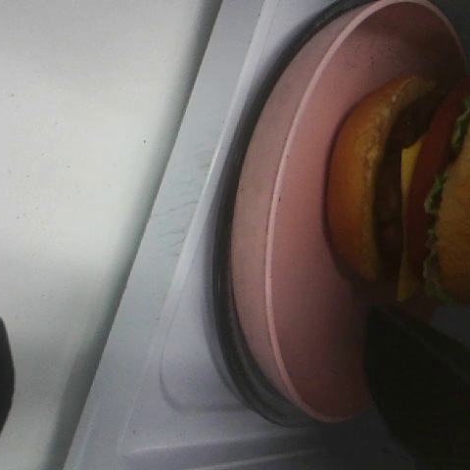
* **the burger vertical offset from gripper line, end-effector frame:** 9 mm up
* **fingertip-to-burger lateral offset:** 100 mm right
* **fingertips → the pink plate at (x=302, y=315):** 148 mm
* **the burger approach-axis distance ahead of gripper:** 99 mm
